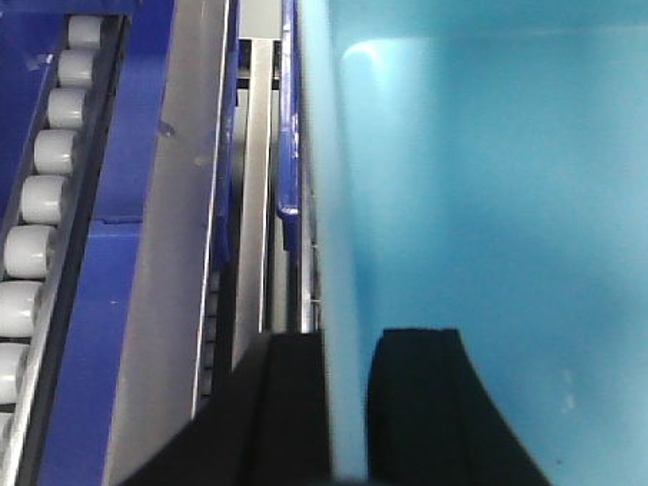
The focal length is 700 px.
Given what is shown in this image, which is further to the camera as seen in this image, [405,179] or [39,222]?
[39,222]

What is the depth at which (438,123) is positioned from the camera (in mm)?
211

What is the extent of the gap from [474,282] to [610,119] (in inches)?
2.45

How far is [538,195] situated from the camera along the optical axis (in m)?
0.201

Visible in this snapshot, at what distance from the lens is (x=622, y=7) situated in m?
0.205

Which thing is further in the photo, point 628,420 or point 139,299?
point 139,299

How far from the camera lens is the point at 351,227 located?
8.11 inches

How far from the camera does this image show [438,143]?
0.209 metres

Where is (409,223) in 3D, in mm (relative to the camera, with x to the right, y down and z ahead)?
(25, -6, 204)

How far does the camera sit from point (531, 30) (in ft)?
0.699

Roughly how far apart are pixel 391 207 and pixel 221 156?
0.764 feet

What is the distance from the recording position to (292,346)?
0.103m

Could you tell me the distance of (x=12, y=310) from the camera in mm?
385

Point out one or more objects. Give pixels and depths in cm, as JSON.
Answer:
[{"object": "pale blue bin", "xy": [575, 193], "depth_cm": 19.9}, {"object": "white roller track", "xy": [25, 266], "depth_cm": 40.2}]

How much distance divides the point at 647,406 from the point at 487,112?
9.2 centimetres

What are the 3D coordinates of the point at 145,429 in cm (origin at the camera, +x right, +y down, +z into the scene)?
(-8.0, 8.3, 33.2)

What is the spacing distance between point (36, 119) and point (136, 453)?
0.824 feet

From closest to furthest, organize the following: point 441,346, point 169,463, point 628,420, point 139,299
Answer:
1. point 169,463
2. point 441,346
3. point 628,420
4. point 139,299
